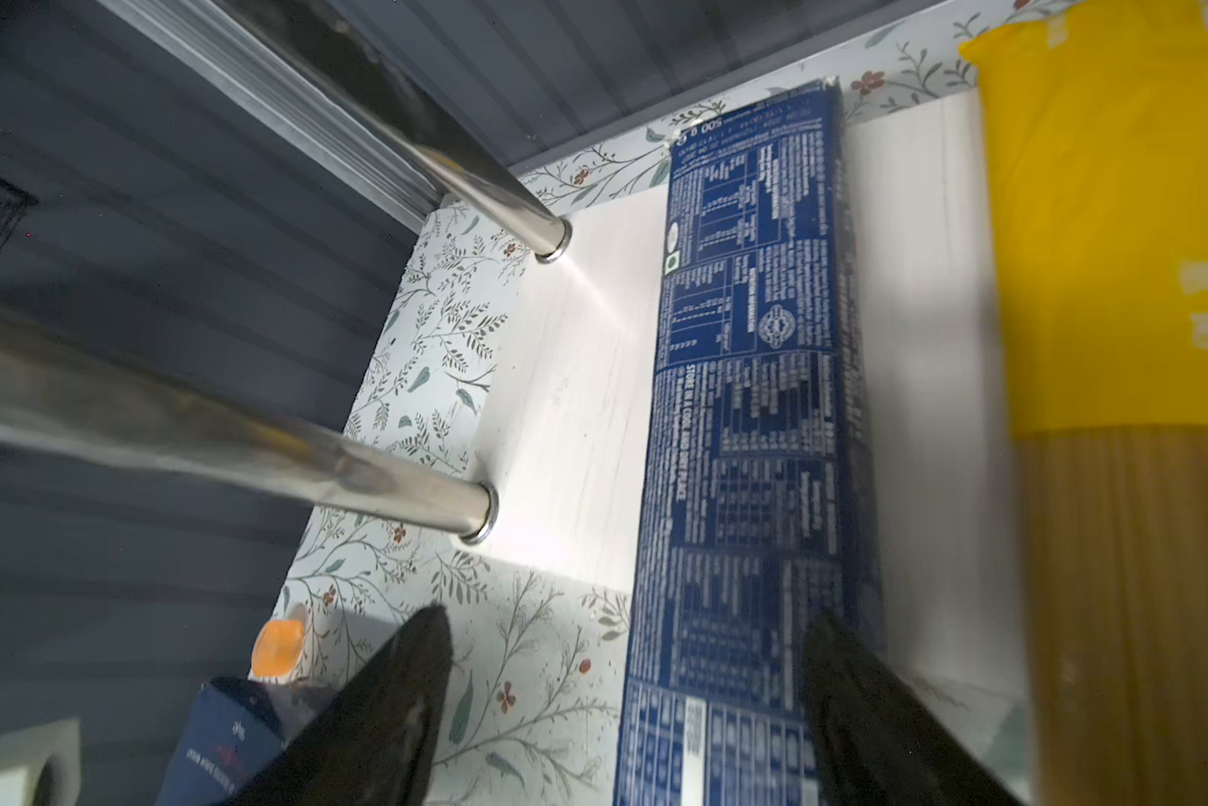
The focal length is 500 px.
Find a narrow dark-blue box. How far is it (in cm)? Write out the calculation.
Pixel: (755, 419)
Edge pixels: (647, 437), (867, 458)
Span in the image = √((867 − 647)² + (458 − 437)²) = 221 px
True span ≈ 7.2 cm
Depth = focal length × true span / span in the image = 500 × 7.2 / 221 = 16.3 cm
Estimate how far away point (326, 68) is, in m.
0.219
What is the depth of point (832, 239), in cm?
17.2
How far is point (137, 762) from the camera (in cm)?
42.2
